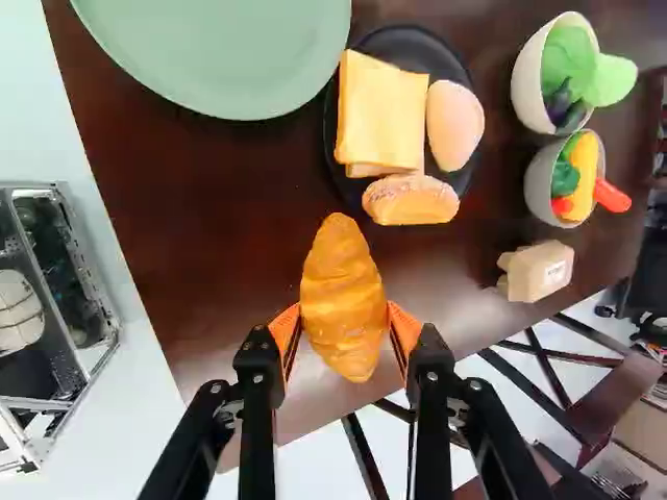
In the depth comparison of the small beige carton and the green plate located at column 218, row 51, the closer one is the green plate.
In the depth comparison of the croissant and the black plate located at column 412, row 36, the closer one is the croissant.
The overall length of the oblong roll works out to one hundred twenty-nine millimetres.
